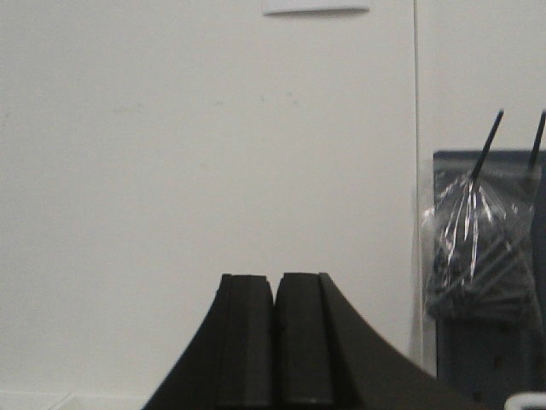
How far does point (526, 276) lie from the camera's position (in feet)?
2.196

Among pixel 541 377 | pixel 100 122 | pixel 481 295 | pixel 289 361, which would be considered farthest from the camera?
pixel 100 122

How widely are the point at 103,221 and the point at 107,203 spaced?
1.37 inches

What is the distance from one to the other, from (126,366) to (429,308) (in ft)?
1.798

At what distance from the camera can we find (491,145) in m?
0.794

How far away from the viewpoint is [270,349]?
0.265 ft

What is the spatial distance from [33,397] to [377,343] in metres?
0.910

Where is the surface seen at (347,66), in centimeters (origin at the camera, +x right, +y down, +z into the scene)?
(14.7, -24.1, 81.2)

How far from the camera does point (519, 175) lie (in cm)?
74.0

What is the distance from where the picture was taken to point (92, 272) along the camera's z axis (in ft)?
2.649

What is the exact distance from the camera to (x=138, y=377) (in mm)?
784

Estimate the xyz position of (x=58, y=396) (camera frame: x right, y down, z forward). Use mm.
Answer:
(-389, 376, 781)

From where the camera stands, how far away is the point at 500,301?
0.665 m

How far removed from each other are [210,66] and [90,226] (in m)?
0.388

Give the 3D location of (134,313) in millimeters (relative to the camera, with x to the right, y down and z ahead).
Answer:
(-255, 229, 796)

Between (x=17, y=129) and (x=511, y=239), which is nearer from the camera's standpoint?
(x=511, y=239)

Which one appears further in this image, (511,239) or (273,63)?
(273,63)

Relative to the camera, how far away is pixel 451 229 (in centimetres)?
71.8

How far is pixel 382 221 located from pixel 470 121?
0.251 m

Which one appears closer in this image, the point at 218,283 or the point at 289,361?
the point at 289,361

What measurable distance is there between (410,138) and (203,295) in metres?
0.488

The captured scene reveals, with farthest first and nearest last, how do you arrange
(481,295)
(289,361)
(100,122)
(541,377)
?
(100,122) → (541,377) → (481,295) → (289,361)

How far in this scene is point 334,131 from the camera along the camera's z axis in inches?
31.68
